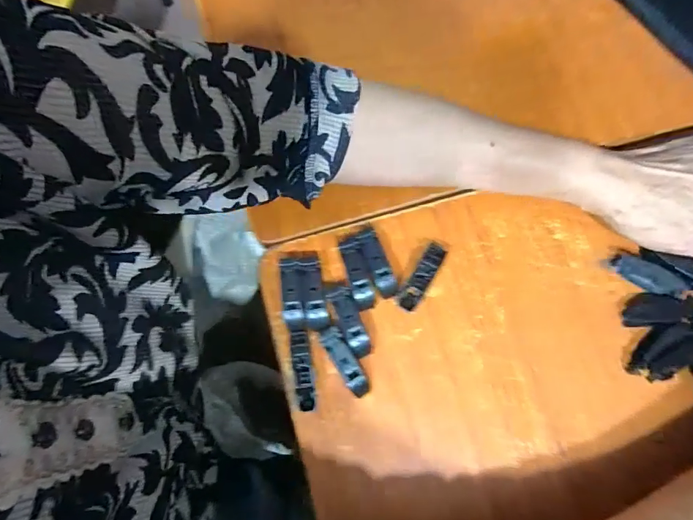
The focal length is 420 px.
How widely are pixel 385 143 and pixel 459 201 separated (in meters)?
0.09

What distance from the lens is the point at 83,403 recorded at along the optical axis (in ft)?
0.80

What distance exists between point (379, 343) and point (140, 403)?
0.572 ft

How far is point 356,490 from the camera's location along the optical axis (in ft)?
0.98

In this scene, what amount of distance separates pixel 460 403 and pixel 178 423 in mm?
210

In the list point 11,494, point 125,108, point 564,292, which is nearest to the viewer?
point 11,494

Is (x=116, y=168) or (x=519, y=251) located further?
(x=519, y=251)

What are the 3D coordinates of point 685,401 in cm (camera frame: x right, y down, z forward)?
(24.3, 10.1, 30.8)

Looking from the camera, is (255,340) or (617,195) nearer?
(617,195)

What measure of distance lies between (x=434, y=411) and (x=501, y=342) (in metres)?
0.07

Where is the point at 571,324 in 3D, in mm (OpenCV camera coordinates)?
(171, 49, 323)

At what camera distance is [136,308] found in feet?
0.95

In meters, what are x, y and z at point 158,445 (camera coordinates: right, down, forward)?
(-0.125, 0.123, 0.276)

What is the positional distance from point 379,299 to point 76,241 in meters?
0.20

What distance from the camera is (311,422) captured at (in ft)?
1.01

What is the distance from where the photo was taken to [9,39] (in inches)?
6.55

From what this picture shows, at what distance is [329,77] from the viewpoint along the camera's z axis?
10.73 inches

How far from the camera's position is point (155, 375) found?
0.978 ft

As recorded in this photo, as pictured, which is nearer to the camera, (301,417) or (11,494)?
(11,494)

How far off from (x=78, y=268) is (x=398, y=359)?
0.730 ft

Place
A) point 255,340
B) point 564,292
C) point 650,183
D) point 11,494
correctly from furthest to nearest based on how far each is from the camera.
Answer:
point 255,340, point 564,292, point 650,183, point 11,494

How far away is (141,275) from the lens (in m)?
0.30

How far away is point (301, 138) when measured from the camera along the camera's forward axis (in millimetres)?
277
